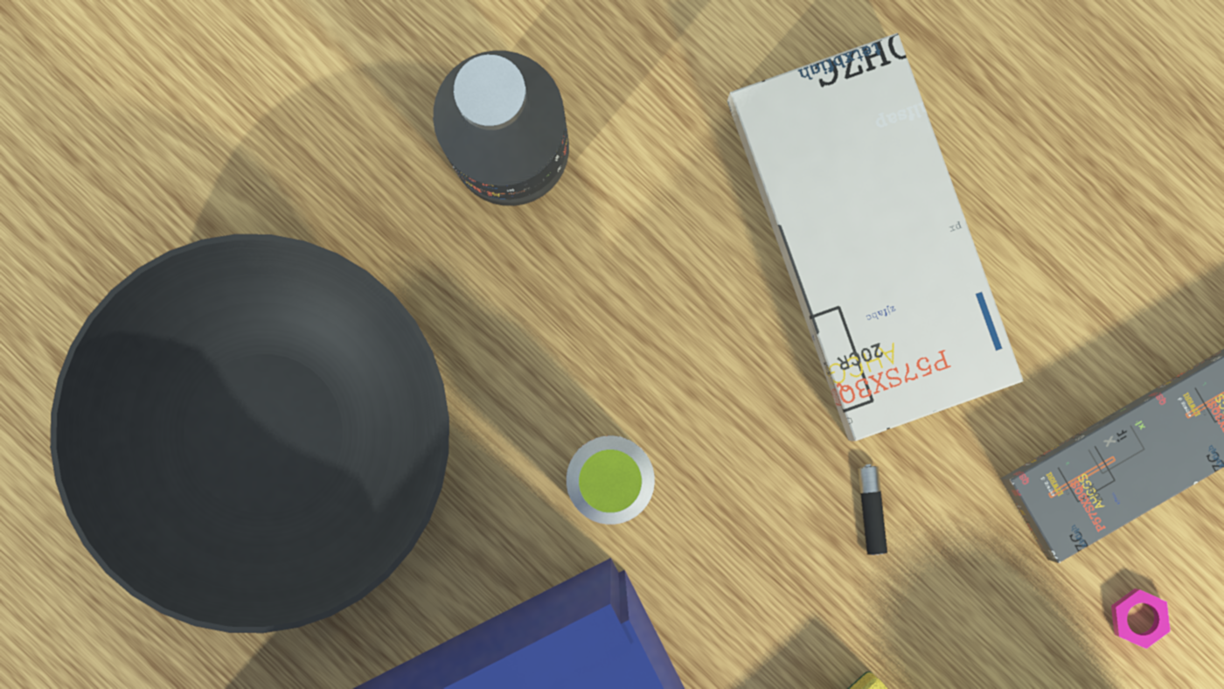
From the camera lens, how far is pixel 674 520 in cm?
137.6

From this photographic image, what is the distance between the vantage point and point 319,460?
1373mm

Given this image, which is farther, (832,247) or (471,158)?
(832,247)

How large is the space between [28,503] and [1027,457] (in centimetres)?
50.4

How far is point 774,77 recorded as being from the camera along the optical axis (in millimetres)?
1345

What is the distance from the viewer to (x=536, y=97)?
1.212 m

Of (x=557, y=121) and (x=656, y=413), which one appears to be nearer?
(x=557, y=121)

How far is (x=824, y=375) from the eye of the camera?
1.378 meters

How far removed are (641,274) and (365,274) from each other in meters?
0.146

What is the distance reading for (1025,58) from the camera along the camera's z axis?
138.3 cm

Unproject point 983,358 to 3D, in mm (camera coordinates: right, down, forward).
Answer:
(182, 7, 1340)

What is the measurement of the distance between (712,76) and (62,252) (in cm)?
34.0

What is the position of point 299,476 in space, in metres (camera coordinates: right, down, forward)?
(-0.157, 0.067, 1.373)

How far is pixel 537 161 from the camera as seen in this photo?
1.237m

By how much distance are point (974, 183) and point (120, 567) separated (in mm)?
466

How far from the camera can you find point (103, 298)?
1323 millimetres
